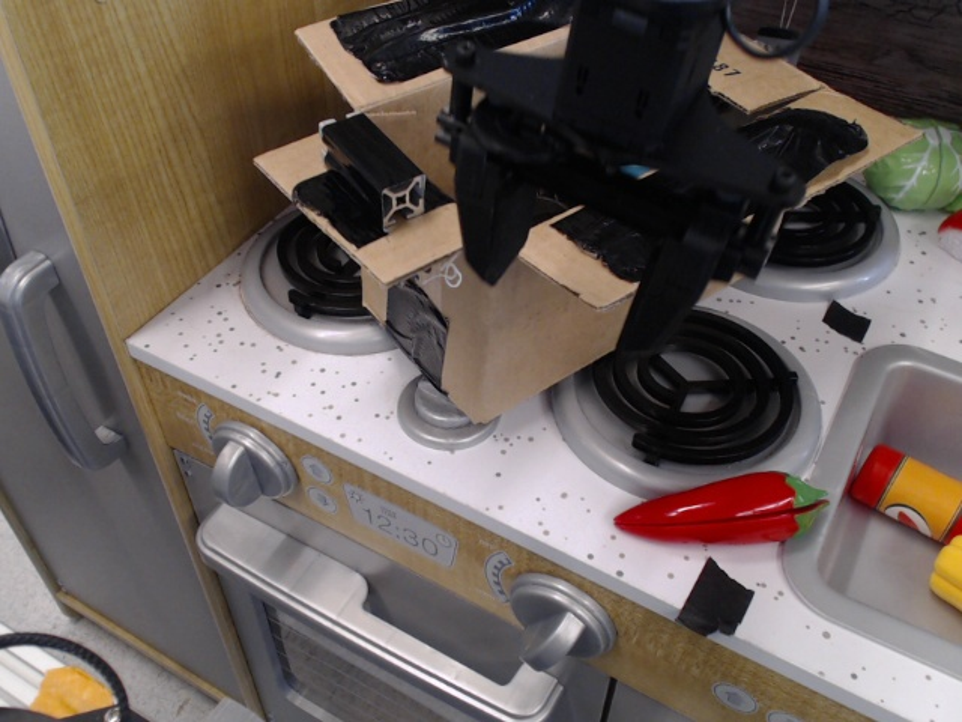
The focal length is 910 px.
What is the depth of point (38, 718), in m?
0.26
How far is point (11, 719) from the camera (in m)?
0.26
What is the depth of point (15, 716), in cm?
26.2
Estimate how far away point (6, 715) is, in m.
0.26
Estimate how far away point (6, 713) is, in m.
0.26
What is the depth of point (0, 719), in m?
0.26
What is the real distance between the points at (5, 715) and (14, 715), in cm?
0.3
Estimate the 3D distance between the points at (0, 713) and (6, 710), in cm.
0.2
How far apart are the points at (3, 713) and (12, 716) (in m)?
0.003
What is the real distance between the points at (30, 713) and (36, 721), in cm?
0.3
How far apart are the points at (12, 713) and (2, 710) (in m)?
0.003
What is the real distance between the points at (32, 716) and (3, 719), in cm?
0.8
